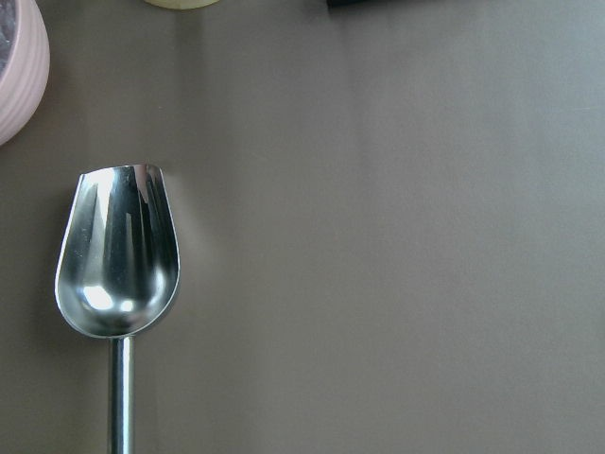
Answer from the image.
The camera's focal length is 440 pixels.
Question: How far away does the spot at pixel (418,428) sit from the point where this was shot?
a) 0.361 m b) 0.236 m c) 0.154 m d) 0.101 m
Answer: a)

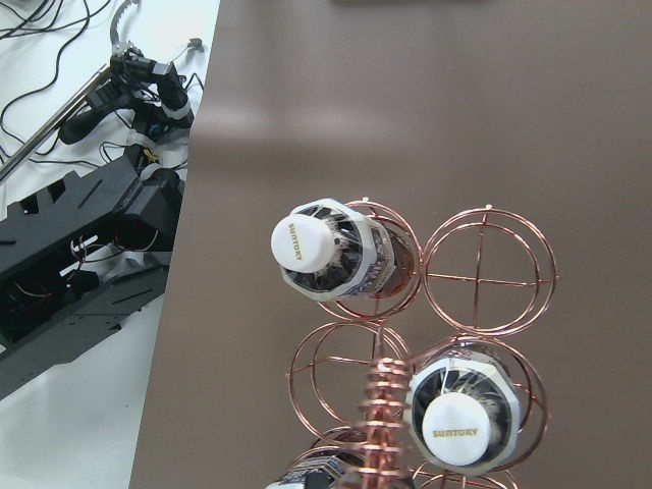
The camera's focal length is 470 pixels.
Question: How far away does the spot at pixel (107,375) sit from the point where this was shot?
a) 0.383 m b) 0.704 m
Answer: b)

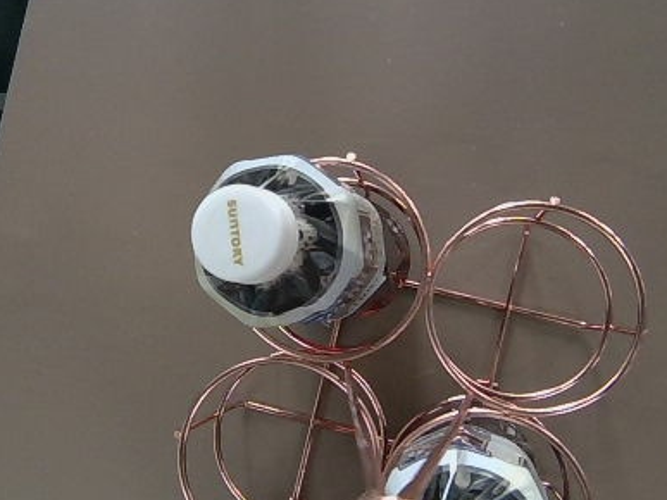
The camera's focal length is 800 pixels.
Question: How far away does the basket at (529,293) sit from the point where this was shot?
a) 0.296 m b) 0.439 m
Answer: b)

